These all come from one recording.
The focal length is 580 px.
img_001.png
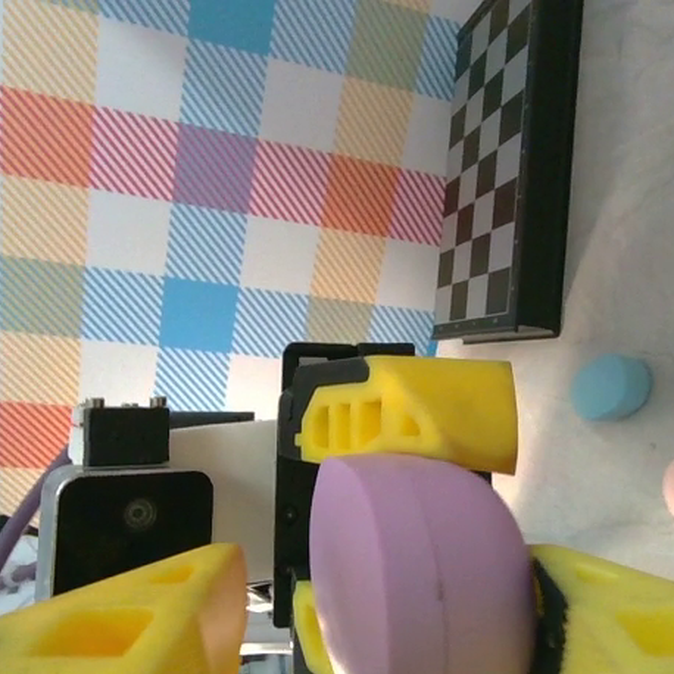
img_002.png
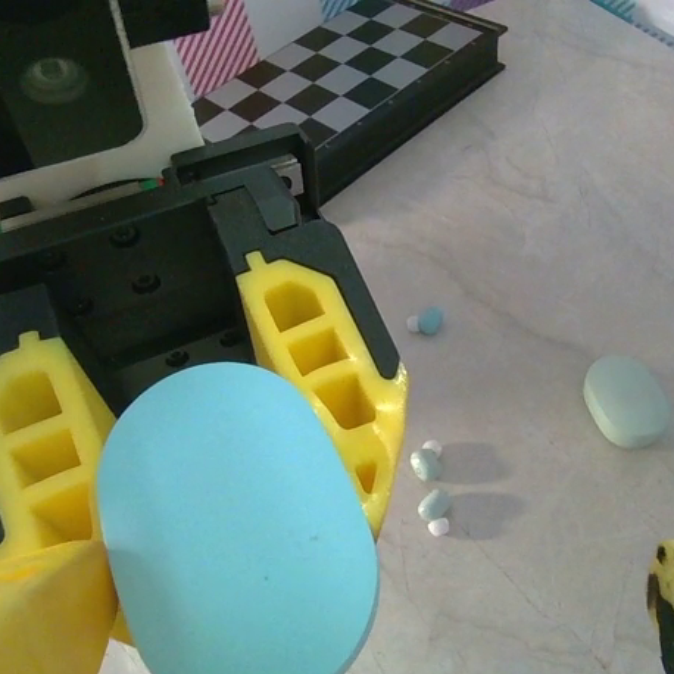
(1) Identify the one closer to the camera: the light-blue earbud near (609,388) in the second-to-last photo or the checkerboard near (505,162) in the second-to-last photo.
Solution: The light-blue earbud sits closer.
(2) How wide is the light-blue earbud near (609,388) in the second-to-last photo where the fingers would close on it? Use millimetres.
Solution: 54 millimetres or so.
